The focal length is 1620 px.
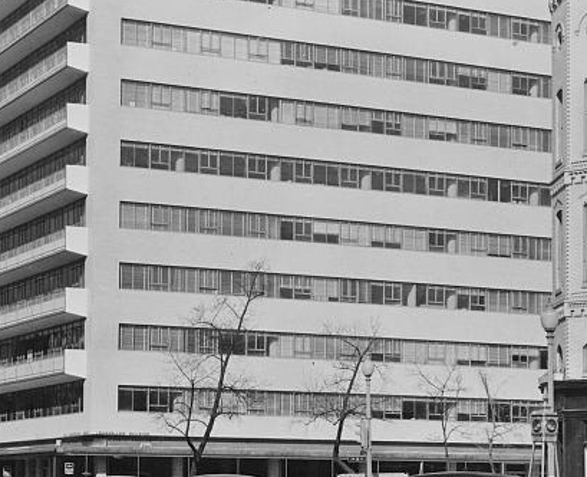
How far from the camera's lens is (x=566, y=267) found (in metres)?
48.4

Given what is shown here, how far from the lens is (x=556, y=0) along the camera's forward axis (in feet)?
163

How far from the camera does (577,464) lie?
1850 inches

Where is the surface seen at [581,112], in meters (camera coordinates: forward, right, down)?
(48.13, 8.60, -3.74)

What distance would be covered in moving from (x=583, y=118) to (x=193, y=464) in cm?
3794

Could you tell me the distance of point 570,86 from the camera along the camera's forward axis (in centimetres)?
4845

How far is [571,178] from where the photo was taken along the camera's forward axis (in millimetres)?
48173

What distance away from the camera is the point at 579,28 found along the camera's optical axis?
48.1 meters

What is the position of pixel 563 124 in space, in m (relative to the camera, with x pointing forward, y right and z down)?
(49.14, 8.21, -3.47)

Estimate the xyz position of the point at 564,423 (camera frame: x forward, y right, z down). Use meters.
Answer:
(47.81, 7.97, 5.41)

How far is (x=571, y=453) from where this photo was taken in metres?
47.2

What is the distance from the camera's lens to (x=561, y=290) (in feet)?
160

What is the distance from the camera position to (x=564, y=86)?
48976 millimetres
